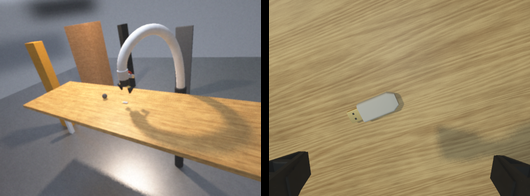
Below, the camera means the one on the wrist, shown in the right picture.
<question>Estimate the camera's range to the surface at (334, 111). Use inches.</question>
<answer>Along the camera's viewing axis, the surface at (334, 111) is 7.8 inches out.</answer>
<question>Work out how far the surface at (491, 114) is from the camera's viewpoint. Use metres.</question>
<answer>From where the picture was taken, the surface at (491, 114) is about 0.195 metres away.</answer>
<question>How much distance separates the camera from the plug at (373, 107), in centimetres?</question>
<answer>Looking through the camera, the plug at (373, 107) is about 18.8 centimetres away.</answer>
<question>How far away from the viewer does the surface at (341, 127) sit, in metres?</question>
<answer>The camera sees the surface at (341, 127) at a depth of 0.204 metres.</answer>
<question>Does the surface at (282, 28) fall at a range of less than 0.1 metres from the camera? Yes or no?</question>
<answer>no</answer>
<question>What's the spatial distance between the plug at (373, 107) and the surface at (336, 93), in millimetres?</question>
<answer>Straight-line distance, the plug at (373, 107) to the surface at (336, 93): 39 millimetres.</answer>
